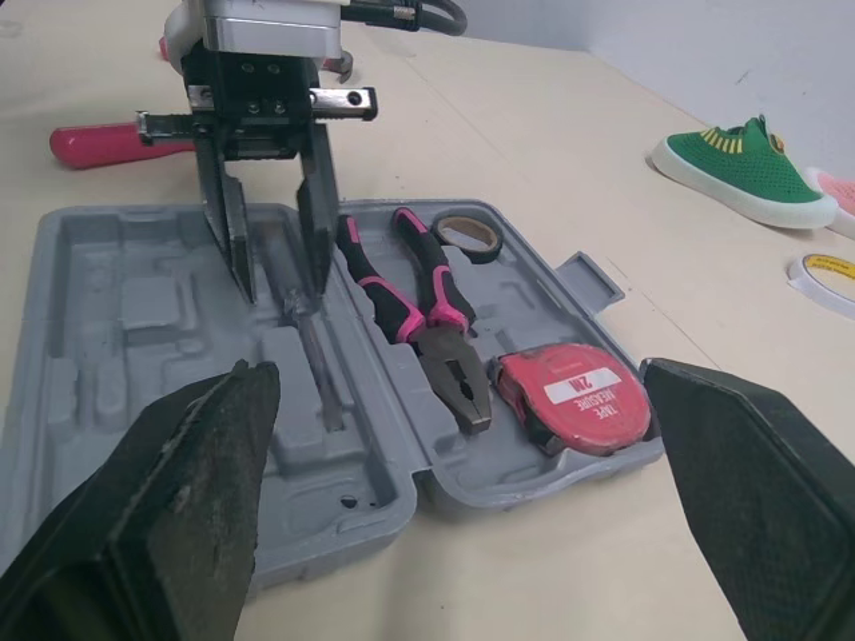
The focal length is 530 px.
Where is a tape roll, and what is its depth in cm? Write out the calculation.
Pixel: (452, 227)
Edges: (432, 225), (500, 250)
Size in pixels = √((500 - 432)² + (250 - 225)²) = 72 px
Actual size ≈ 4.3 cm
Distance from the camera = focal length × actual size / size in pixels = 530 × 4.3 / 72 = 31.7 cm
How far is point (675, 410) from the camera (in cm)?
8.9
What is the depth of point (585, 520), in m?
0.20
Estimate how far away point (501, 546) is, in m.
0.19
